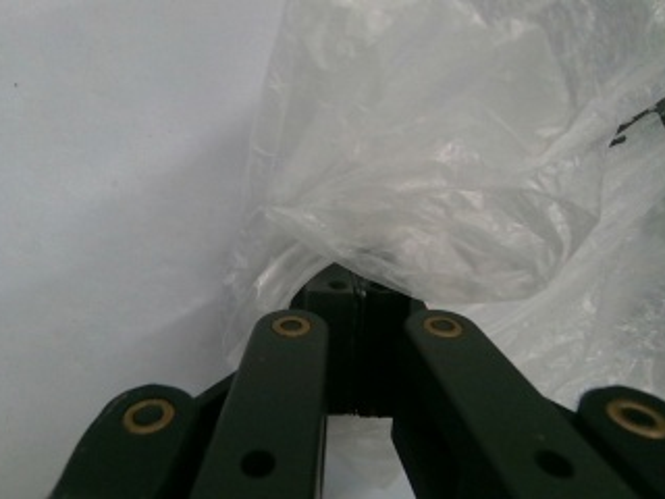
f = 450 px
the point at (198, 144) z distance from camera = 11 centimetres
sensor-to-point at (48, 219) distance = 9 centimetres
camera depth of the point at (5, 115) = 9 centimetres
straight-line distance the point at (5, 115) to the point at (196, 339) = 6 centimetres
depth of the point at (142, 342) = 9 centimetres
